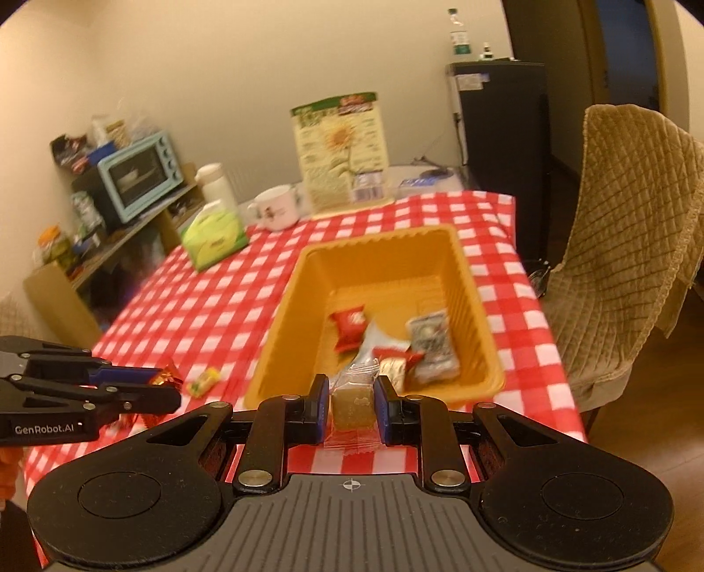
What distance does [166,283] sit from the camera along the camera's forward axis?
0.679 metres

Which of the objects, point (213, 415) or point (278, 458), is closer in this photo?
point (278, 458)

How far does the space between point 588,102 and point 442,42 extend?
1779mm

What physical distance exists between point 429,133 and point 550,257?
1056mm

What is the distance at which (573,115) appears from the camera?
1990 millimetres

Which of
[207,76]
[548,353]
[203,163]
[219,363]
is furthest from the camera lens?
[203,163]

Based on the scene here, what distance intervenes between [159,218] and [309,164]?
3.101 feet

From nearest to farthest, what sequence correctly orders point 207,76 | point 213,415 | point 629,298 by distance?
point 213,415, point 629,298, point 207,76

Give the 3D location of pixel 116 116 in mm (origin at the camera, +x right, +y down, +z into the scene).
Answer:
(-1224, -977, 1182)

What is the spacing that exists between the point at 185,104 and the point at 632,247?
68.83 inches

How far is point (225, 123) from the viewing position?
125.4cm

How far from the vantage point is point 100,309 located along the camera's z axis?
44.08 inches

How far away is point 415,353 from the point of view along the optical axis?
1.053 feet

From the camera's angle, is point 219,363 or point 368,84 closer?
point 219,363

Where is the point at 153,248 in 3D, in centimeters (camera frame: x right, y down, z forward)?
(-90.8, -25.3, 130.6)

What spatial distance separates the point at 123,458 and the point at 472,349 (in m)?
0.277

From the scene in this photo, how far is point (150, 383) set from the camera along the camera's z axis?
0.172 metres

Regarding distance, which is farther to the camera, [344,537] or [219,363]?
[219,363]

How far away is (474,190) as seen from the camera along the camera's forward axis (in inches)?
26.68

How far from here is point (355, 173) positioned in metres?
0.675

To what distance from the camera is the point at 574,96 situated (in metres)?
1.846

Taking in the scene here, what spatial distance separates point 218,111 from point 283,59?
0.384 metres

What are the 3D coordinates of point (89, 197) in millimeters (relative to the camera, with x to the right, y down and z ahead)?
(-1094, -446, 1003)
